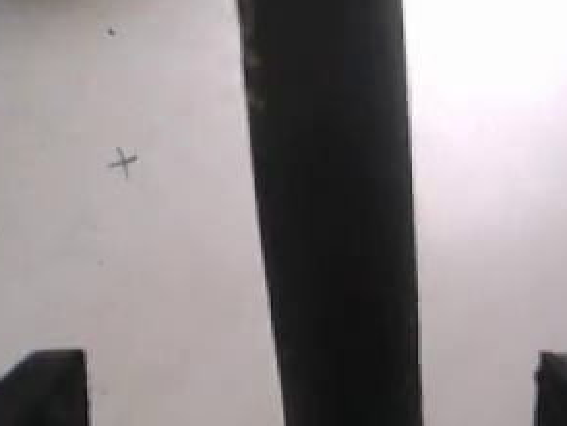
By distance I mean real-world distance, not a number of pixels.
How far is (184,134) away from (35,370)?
188 mm

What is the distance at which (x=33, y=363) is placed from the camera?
11.2cm

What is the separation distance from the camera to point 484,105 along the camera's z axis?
15.24 inches

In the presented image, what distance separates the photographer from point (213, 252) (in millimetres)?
284

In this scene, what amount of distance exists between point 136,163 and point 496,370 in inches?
5.84

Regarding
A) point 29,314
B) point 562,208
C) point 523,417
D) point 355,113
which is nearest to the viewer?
point 355,113

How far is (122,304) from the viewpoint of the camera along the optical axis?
260 millimetres

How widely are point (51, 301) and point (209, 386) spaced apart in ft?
0.17

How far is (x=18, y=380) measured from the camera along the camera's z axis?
0.347 ft

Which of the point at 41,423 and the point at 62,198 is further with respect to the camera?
the point at 62,198

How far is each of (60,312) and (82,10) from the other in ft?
0.31

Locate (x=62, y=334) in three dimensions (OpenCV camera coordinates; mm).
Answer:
(-56, 31, 248)

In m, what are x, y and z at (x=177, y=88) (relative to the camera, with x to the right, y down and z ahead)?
(-0.033, -0.039, 0.297)

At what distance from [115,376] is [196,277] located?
3.9 centimetres

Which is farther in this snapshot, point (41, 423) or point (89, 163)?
point (89, 163)

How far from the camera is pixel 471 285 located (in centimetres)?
34.4

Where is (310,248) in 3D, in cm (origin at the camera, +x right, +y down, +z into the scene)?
(0.3, 0.3, 9.1)

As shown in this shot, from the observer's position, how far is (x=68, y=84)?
0.900 ft

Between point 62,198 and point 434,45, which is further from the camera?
point 434,45

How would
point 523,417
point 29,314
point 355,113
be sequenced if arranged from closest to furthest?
point 355,113 → point 29,314 → point 523,417

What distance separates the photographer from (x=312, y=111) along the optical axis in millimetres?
87

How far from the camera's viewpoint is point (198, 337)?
0.890ft
